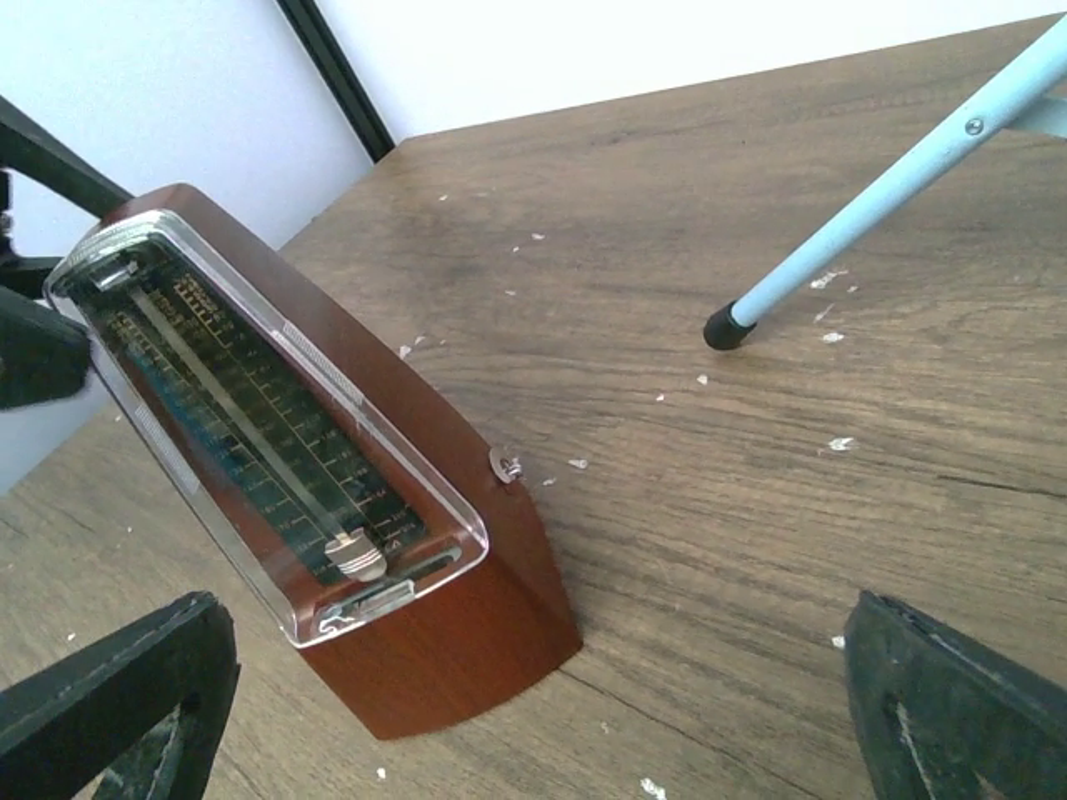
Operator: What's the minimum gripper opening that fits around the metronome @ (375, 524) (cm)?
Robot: Around 8.1 centimetres, I'd say.
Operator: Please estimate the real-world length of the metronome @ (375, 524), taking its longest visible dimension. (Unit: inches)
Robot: I'd guess 8.0 inches.
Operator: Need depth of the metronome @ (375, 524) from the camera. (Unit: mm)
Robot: It's about 204 millimetres away.
